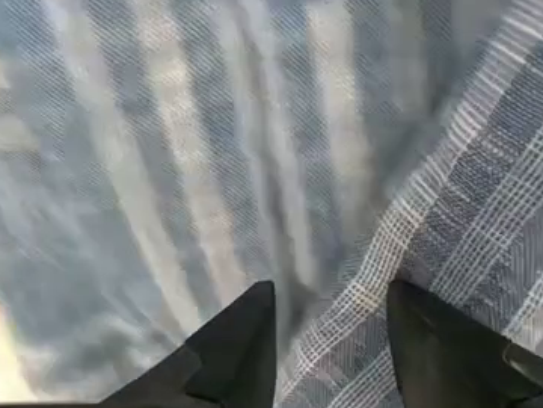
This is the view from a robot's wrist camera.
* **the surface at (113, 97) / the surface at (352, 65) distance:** 5.9 cm
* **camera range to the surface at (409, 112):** 10.9 cm
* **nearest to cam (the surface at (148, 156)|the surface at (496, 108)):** the surface at (496, 108)
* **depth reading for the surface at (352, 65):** 10.6 cm
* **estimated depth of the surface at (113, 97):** 12.3 cm
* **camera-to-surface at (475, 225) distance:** 9.6 cm
